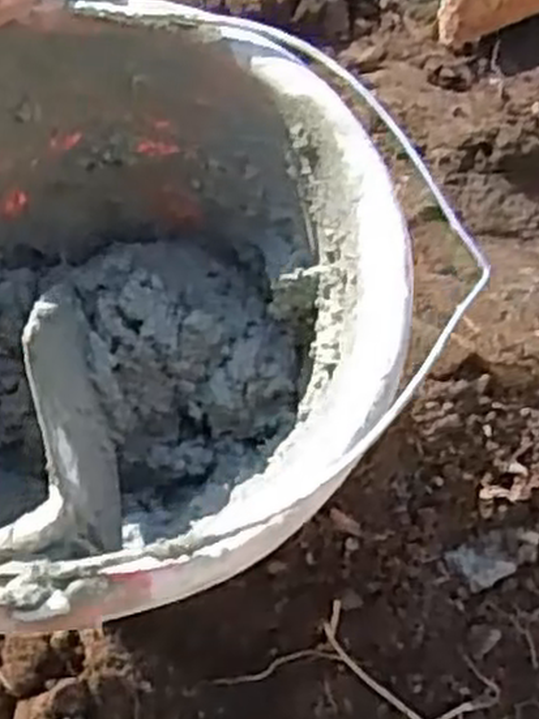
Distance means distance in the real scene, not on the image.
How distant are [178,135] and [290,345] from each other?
10.6 centimetres

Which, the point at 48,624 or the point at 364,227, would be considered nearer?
the point at 48,624

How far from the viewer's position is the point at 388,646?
480 millimetres

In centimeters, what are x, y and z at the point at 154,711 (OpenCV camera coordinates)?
(-5.5, 16.8, 45.1)

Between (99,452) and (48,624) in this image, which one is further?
(99,452)

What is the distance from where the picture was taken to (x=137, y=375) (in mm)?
434

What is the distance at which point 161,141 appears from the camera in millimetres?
429

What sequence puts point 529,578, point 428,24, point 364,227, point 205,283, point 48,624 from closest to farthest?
1. point 48,624
2. point 364,227
3. point 205,283
4. point 529,578
5. point 428,24

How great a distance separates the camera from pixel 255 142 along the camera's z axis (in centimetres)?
39.9

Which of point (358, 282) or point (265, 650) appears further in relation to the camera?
point (265, 650)

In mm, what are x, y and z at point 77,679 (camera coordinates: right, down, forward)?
(-93, 155, 458)

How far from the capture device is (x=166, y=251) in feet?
1.536

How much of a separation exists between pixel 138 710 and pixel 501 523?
0.208 meters

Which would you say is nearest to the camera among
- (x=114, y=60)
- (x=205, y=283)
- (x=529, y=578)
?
(x=114, y=60)

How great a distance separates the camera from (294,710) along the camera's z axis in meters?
0.463

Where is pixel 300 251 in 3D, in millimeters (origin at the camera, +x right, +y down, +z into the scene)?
(13, -46, 415)

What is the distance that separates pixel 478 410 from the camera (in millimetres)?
505

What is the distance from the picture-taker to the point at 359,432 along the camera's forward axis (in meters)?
0.317

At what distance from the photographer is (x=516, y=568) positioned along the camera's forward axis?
1.618ft

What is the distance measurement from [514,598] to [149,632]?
0.189m

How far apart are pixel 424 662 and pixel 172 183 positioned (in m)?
0.267

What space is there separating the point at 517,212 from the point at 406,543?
227 millimetres

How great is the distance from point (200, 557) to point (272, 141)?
17.6 centimetres
